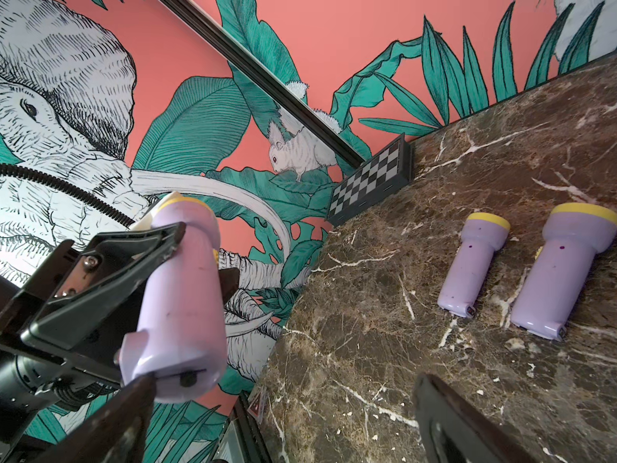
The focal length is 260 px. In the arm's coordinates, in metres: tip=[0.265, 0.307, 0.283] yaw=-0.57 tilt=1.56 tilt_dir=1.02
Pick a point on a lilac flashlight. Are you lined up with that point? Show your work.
Lilac flashlight: pixel (486, 228)
Going straight down, the gripper lands: below the picture
Gap right in the picture: about 0.112 m
Gap up in the picture: about 0.224 m
Picture right, in the arm's axes = (cos(yaw), sin(yaw)) = (cos(-0.57), sin(-0.57)) = (0.842, -0.540)
Picture up, in the arm's axes = (-sin(yaw), cos(yaw)) = (0.540, 0.842)
Move = gap right * picture right + gap up * picture up = 0.112 * (0.842, -0.540) + 0.224 * (0.540, 0.842) = (0.215, 0.128) m
New position = tip + move = (0.265, 0.307) + (0.215, 0.128) = (0.480, 0.435) m
Length of the move = sqrt(0.215^2 + 0.128^2) = 0.250 m
Lined up (within 0.02 m)? 0.250 >= 0.02, so no
